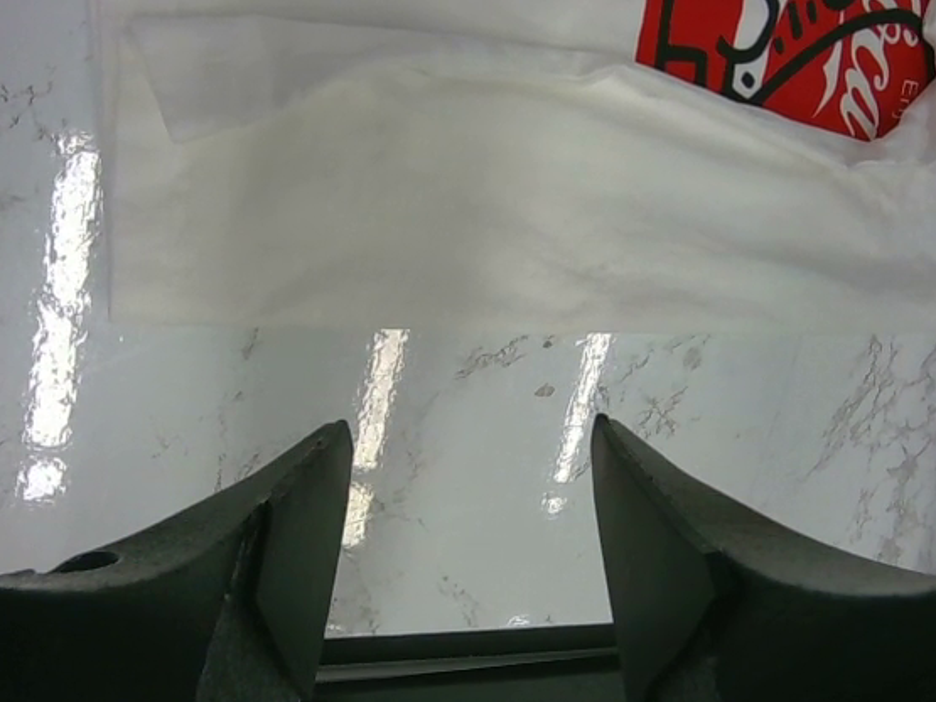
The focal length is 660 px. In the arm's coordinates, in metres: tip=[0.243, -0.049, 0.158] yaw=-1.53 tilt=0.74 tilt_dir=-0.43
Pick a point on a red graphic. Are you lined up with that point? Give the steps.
Red graphic: pixel (805, 31)
Going straight down, the gripper lands at: (337, 319)
Offset right in the image ~ 0.247 m
Offset up in the image ~ 0.134 m
Image right, in the arm's axes = (cos(yaw), sin(yaw)) = (cos(-1.53), sin(-1.53)) = (0.041, -0.999)
Image up, in the arm's axes = (-sin(yaw), cos(yaw)) = (0.999, 0.041)
Move = offset right * image right + offset up * image up = 0.247 * (0.041, -0.999) + 0.134 * (0.999, 0.041) = (0.144, -0.241) m
New position = tip + move = (0.243, -0.049) + (0.144, -0.241) = (0.387, -0.290) m
Distance to move = sqrt(0.144**2 + (-0.241)**2) = 0.281 m
Lined up (within 0.02 m)? 0.281 >= 0.02, so no
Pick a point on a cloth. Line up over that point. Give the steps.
Cloth: pixel (361, 135)
Going straight down, the gripper lands at: (337, 319)
Offset right in the image ~ 0.012 m
Offset up in the image ~ 0.076 m
Image right, in the arm's axes = (cos(yaw), sin(yaw)) = (cos(-1.53), sin(-1.53)) = (0.041, -0.999)
Image up, in the arm's axes = (-sin(yaw), cos(yaw)) = (0.999, 0.041)
Move = offset right * image right + offset up * image up = 0.012 * (0.041, -0.999) + 0.076 * (0.999, 0.041) = (0.076, -0.009) m
New position = tip + move = (0.243, -0.049) + (0.076, -0.009) = (0.319, -0.058) m
Distance to move = sqrt(0.076**2 + (-0.009)**2) = 0.077 m
Lined up before moving (within 0.02 m)? 0.077 >= 0.02, so no
